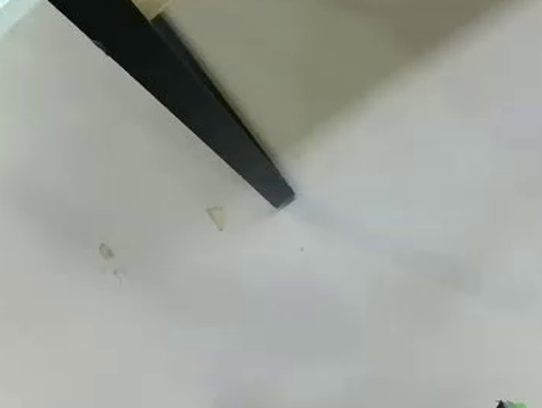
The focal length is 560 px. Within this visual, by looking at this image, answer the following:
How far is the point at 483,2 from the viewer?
25.6cm

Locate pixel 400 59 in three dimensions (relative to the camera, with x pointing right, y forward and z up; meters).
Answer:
(0.061, 0.258, 0.070)

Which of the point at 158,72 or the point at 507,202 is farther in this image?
the point at 507,202

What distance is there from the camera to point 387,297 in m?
0.233

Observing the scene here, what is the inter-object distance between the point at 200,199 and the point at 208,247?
0.077 ft

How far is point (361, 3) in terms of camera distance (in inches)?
10.66

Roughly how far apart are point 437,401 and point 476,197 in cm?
9.0

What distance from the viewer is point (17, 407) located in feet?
0.853

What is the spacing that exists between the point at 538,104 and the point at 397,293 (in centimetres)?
11.1

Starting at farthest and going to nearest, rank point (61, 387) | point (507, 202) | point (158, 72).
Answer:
point (61, 387) > point (507, 202) > point (158, 72)

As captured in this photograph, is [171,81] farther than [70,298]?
No

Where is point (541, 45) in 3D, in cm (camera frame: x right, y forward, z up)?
(12.9, 24.4, 8.0)

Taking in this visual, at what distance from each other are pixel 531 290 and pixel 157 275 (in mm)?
171

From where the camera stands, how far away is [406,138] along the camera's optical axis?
0.814 ft

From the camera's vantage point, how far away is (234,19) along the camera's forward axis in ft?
0.934

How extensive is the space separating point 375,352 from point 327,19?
0.536ft

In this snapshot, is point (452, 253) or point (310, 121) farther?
point (310, 121)

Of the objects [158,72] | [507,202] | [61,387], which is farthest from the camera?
[61,387]

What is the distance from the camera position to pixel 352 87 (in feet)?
0.854

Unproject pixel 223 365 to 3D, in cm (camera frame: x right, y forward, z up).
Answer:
(-2.2, 24.2, -7.1)

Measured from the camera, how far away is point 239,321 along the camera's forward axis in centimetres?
24.5

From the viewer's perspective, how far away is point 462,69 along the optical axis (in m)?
0.250

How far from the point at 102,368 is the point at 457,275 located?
0.563ft
